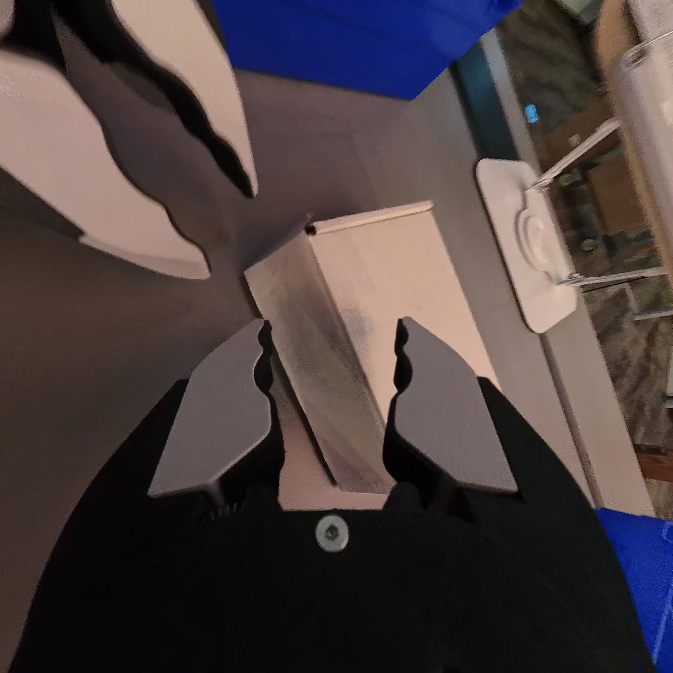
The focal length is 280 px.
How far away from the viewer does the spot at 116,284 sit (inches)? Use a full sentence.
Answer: The camera's distance to the spot at 116,284 comes out to 5.6 inches.
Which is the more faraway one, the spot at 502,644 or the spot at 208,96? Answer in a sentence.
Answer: Of the spot at 502,644 and the spot at 208,96, the one sitting further away is the spot at 208,96.
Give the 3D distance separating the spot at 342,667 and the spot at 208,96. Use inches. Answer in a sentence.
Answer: Measured point to point, the spot at 342,667 and the spot at 208,96 are 6.1 inches apart.
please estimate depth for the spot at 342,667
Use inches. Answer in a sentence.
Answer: In camera coordinates, the spot at 342,667 has a depth of 1.5 inches.
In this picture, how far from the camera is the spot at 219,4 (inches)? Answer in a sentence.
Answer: The camera sees the spot at 219,4 at a depth of 6.0 inches.
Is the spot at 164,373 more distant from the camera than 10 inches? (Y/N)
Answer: N
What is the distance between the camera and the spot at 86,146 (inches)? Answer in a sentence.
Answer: From the lens, the spot at 86,146 is about 3.1 inches away.
